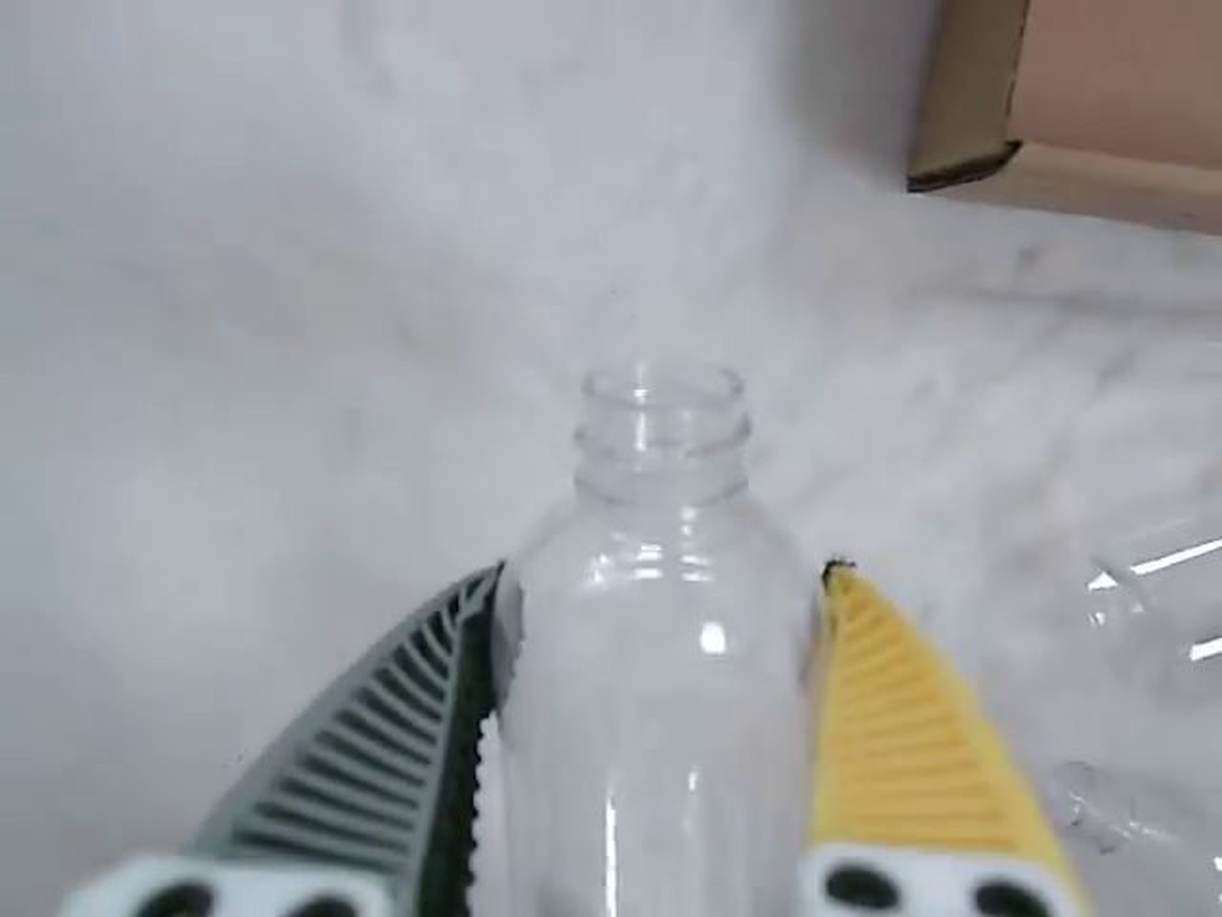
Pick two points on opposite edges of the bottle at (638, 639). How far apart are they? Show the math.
True size ≈ 4.2 cm
Edge pixels: (495, 639), (812, 639)
Size in pixels = 812 - 495 = 317 px
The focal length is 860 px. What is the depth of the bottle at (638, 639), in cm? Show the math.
Depth = focal length × true size / size in pixels = 860 × 4.2 / 317 = 11.4 cm
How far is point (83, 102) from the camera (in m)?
0.19
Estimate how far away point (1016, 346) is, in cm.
19.6
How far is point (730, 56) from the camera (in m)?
0.18
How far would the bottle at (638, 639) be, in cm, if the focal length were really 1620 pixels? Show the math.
Depth = focal length × true size / size in pixels = 1620 × 4.2 / 317 = 21.5 cm
